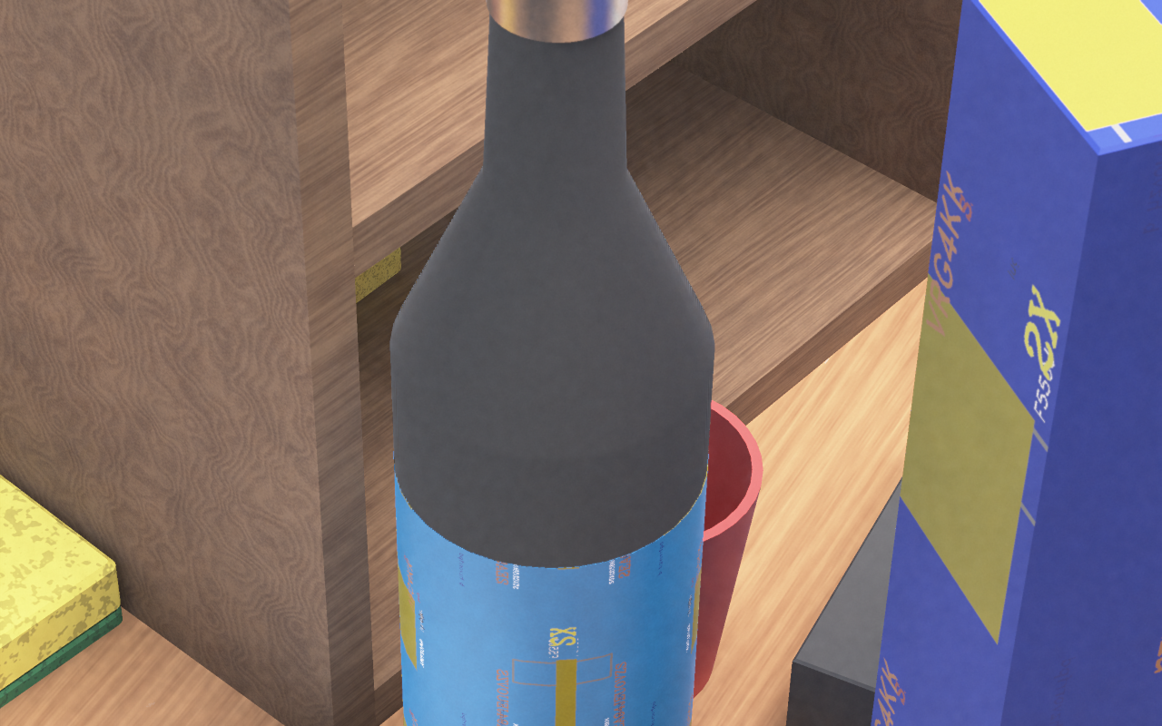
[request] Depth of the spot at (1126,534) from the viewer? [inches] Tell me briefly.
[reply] 24.5 inches.
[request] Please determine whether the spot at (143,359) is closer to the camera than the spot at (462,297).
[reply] Nope
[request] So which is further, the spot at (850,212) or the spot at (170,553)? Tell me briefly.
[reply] The spot at (850,212) is further away.
